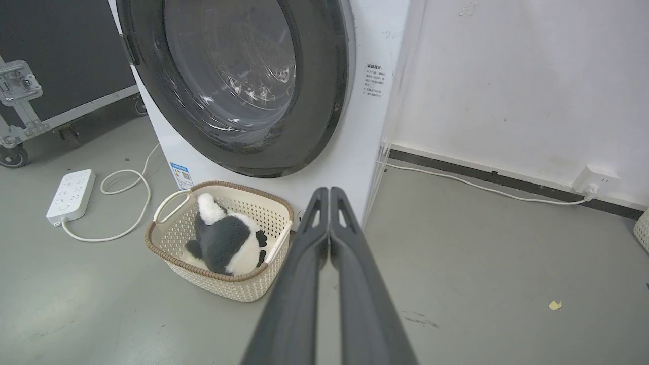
### Tell me the distance between the spot at pixel [88, 272] and the spot at pixel [489, 50].
A) 217.7 centimeters
B) 125.6 centimeters
C) 72.5 centimeters
B

### Tell me the distance between the spot at pixel [555, 246] and the spot at pixel [590, 89].
A) 46.6 centimeters
B) 4.8 centimeters
C) 10.2 centimeters
D) 21.9 centimeters
A

### Tell me the distance between the spot at pixel [76, 276] and the spot at pixel [208, 289].
A) 55.3 centimeters
B) 36.2 centimeters
B

### Is the spot at pixel [208, 289] farther from the camera than the spot at pixel [590, 89]?
A) Yes
B) No
B

### Say the depth of the spot at pixel [555, 246].
A) 330.1 centimeters
B) 119.7 centimeters
C) 72.1 centimeters
D) 198.8 centimeters
C

### Of the spot at pixel [76, 276] and the spot at pixel [224, 25], which is a longer way from the camera?
A) the spot at pixel [76, 276]
B) the spot at pixel [224, 25]
A

